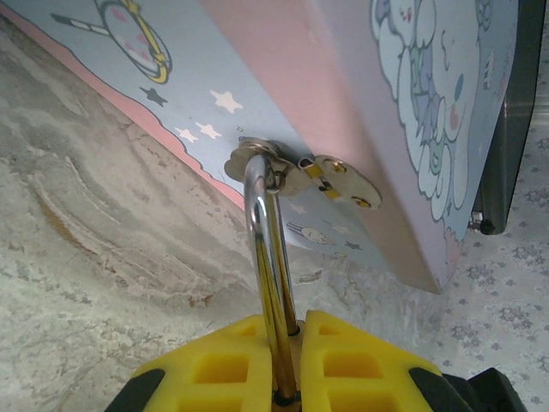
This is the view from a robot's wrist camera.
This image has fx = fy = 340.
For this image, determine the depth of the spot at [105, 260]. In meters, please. 0.10
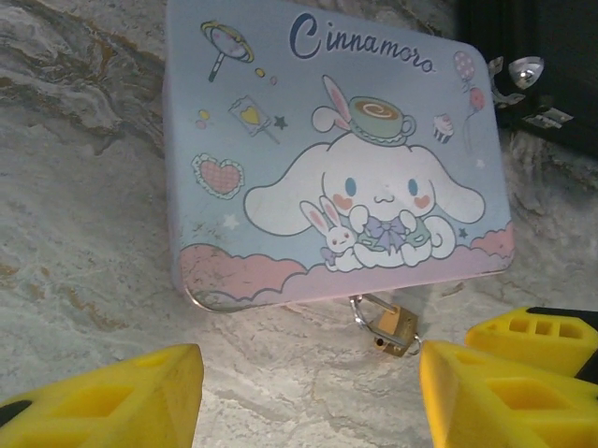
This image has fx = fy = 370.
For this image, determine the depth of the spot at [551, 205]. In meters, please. 0.34
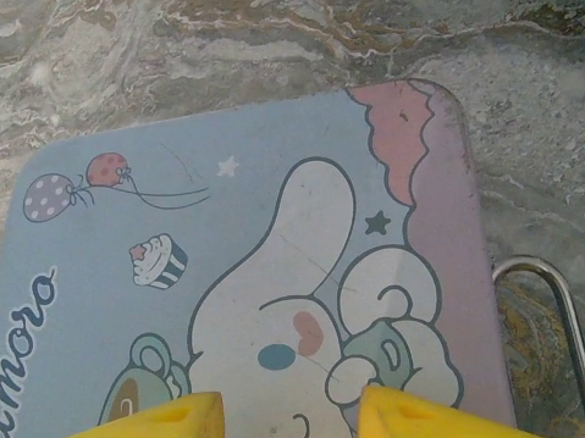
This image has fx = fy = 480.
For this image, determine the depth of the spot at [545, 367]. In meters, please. 0.15
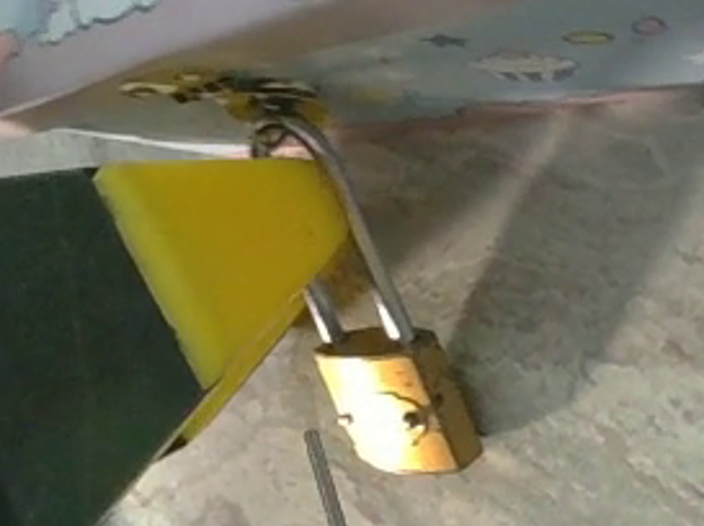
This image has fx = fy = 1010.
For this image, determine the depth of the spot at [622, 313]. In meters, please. 0.17
